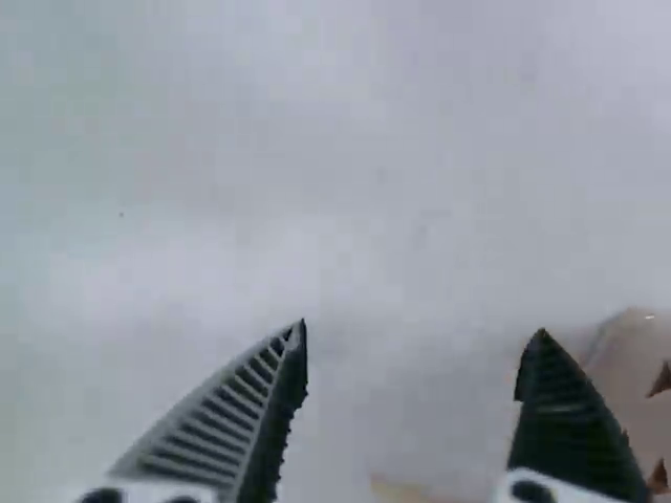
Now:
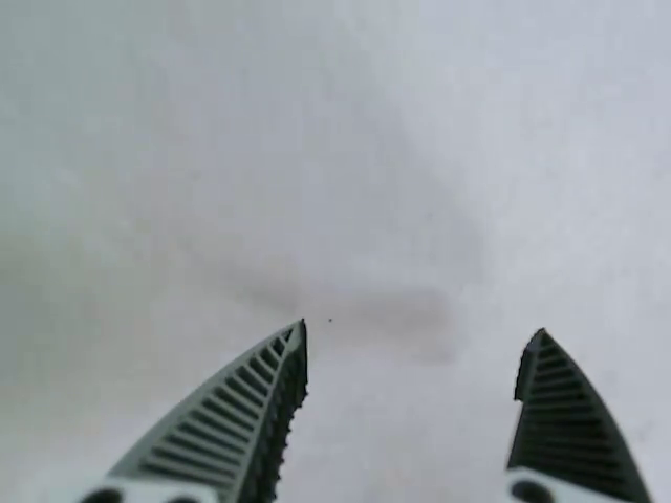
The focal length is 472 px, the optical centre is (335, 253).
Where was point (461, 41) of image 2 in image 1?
out of view
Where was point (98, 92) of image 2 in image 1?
out of view
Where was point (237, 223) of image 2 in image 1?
[18, 168]
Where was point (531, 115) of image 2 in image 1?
out of view
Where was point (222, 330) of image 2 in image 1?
[47, 256]
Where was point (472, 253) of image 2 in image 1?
[215, 117]
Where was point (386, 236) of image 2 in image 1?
[138, 131]
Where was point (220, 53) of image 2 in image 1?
out of view
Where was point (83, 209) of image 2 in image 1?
out of view
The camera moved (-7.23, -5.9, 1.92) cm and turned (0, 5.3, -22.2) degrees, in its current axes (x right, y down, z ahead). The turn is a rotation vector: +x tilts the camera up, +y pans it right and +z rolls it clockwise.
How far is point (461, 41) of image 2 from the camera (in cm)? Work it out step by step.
Same point in image 1: out of view, so can't triangulate
Depth ≈ 12.5 cm
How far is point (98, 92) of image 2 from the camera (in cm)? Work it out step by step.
Same point in image 1: out of view, so can't triangulate
Depth ≈ 11.7 cm
